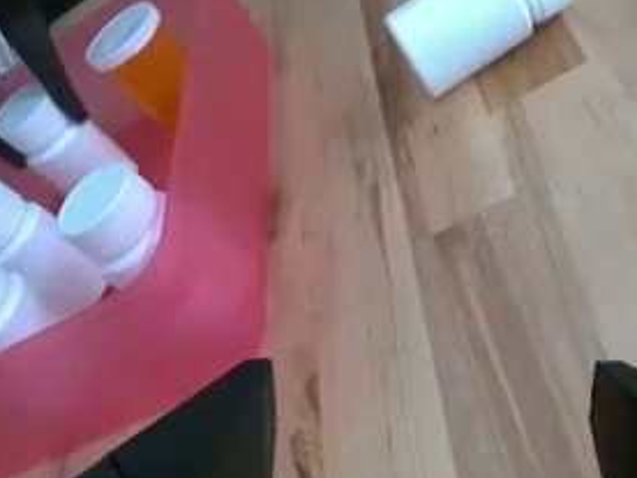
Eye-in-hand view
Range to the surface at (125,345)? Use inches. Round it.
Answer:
Looks like 11 inches.
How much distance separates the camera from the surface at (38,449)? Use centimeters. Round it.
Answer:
Close to 32 centimeters.
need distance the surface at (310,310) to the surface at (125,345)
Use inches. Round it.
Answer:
Just about 3 inches.
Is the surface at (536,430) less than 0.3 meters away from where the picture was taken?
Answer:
Yes
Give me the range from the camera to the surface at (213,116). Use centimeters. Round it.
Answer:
Looks like 33 centimeters.
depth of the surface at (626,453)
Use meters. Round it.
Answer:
It's about 0.09 meters away.
